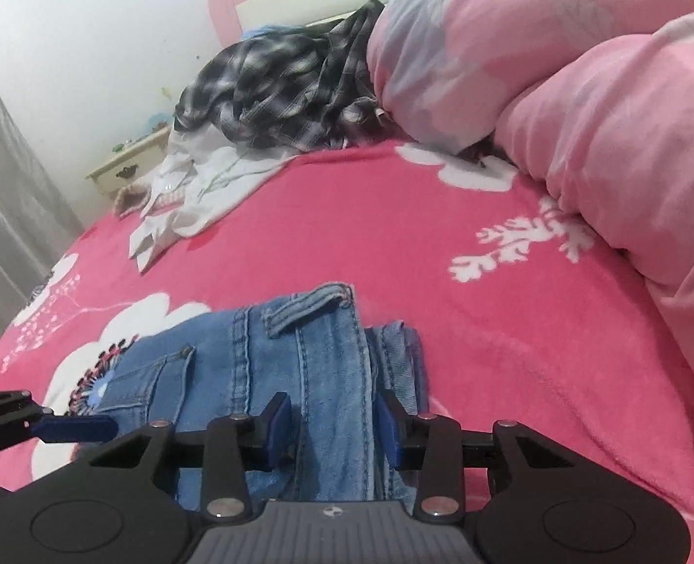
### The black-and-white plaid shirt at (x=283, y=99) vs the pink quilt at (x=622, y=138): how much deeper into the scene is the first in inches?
15.6

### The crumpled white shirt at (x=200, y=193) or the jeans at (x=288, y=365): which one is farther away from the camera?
crumpled white shirt

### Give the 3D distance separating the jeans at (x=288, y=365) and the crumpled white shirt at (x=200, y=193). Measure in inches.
17.9

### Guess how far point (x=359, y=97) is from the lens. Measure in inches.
19.1

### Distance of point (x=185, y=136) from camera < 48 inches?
yep

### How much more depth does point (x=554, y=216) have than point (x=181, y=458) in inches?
6.6

